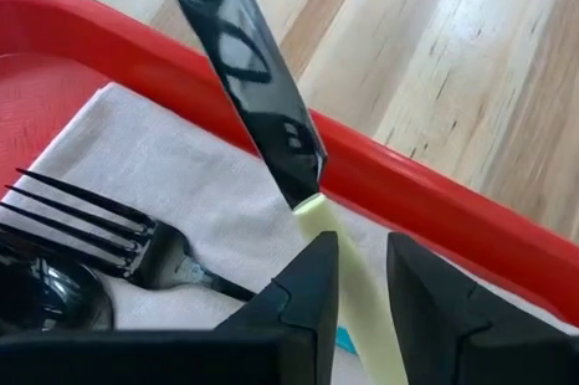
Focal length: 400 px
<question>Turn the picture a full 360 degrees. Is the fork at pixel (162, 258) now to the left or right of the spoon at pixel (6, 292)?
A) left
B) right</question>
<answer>B</answer>
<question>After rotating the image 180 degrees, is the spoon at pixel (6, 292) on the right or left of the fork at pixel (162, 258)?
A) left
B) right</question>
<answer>B</answer>
